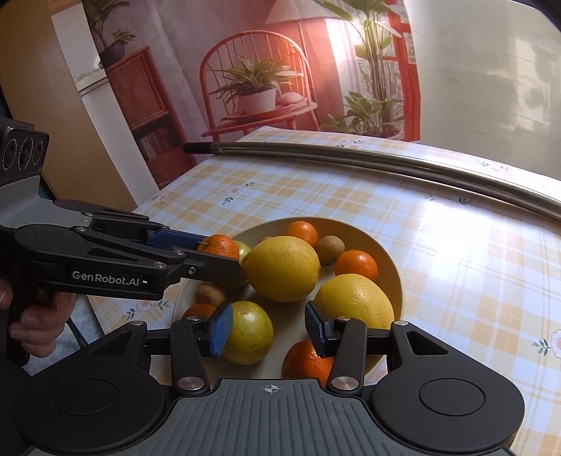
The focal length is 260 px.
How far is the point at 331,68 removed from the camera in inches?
32.16

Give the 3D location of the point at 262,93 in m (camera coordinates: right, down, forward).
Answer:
(-0.023, -0.568, 0.865)

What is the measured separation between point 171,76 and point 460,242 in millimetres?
1007

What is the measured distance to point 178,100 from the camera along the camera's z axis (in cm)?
84.8

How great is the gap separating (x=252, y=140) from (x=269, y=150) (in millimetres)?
165

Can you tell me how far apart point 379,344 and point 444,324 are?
14.1 centimetres

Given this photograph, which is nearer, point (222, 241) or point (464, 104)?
point (222, 241)

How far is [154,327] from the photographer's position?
10.29 inches

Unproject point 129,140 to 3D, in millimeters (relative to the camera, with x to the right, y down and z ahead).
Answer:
(-599, -451, 953)

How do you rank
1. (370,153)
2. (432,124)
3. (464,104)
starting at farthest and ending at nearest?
(432,124)
(464,104)
(370,153)

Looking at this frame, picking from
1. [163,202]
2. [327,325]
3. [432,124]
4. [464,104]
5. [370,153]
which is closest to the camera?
[327,325]

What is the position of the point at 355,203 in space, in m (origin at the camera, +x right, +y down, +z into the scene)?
(0.113, -0.055, 0.325)

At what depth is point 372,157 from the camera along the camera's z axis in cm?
35.3

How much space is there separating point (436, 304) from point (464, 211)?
0.150 meters

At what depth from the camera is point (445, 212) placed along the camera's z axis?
268 millimetres

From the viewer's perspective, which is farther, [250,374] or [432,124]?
[432,124]

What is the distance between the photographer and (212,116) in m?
0.914

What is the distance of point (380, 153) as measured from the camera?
0.346 meters

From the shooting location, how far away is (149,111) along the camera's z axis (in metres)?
0.850

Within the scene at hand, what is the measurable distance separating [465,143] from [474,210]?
1164mm

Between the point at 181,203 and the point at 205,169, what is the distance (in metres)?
0.128

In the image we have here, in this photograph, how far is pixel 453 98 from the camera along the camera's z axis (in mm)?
882

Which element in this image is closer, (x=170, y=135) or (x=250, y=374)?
(x=250, y=374)
